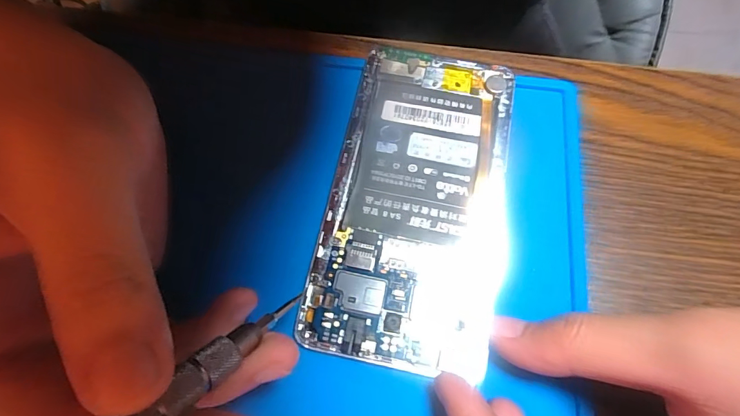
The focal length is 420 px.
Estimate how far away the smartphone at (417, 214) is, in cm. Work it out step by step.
Edges: (445, 57), (385, 367)
Physical span across the view ≈ 13.1 cm
Span in pixels = √((445 − 385)² + (367 − 57)²) = 316 px
Distance = focal length × physical span ÷ span in pixels = 420 × 13.1 ÷ 316 = 17.4 cm
